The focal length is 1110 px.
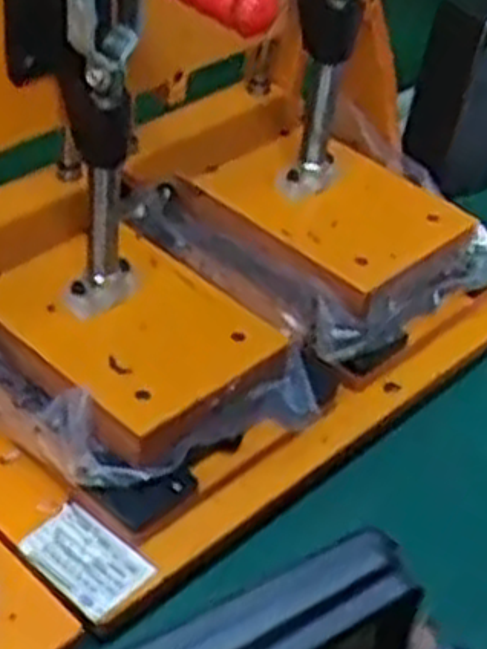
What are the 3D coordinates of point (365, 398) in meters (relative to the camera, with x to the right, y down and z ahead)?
(0.064, 0.039, 0.587)

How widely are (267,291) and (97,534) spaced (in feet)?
0.573

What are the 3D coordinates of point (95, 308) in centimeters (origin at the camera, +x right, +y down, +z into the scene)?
(-7.4, -0.8, 55.1)

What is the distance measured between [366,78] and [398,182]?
0.237ft

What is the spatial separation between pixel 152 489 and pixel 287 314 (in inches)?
4.91

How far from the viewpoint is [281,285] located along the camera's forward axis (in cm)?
60.4

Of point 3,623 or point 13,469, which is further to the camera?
point 13,469

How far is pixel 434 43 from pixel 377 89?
0.050 meters

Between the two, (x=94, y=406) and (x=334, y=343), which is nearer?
(x=94, y=406)

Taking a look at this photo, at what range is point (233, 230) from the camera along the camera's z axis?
24.88 inches

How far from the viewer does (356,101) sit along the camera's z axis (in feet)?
2.247

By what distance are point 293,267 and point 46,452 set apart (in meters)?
0.183

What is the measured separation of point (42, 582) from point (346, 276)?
0.770 ft

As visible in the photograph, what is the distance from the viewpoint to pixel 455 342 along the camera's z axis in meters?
0.622

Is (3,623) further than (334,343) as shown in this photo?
No

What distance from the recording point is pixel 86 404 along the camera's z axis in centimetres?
50.7

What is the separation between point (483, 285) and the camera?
0.631 meters

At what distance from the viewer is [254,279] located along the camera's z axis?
61.4 cm

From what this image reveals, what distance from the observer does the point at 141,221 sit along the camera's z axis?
2.066 ft

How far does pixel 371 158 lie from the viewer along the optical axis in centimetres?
67.8

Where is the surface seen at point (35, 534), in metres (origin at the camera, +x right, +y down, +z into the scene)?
(-0.094, 0.096, 0.497)
